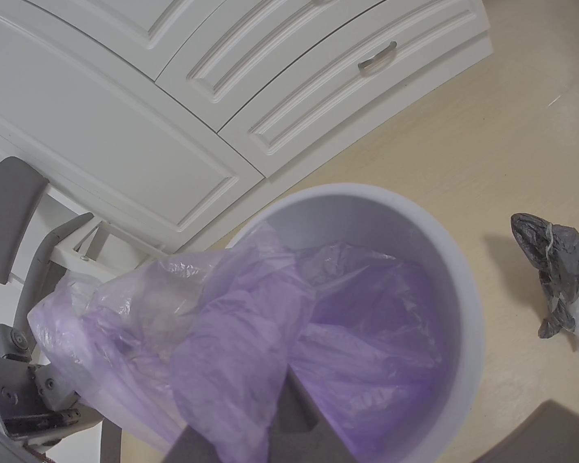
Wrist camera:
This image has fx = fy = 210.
From where the picture was taken, the point at (233, 76) is about 37.2 cm away.
The point at (267, 166) appears at a camera distance of 55.2 cm.
Measured point to point, the point at (146, 111) and the point at (386, 196) are 51.3 cm apart.
Out of the point at (144, 191) and the point at (146, 111), the one further from the camera is the point at (144, 191).
The point at (342, 140) and the point at (144, 191) are 57.3 cm apart.
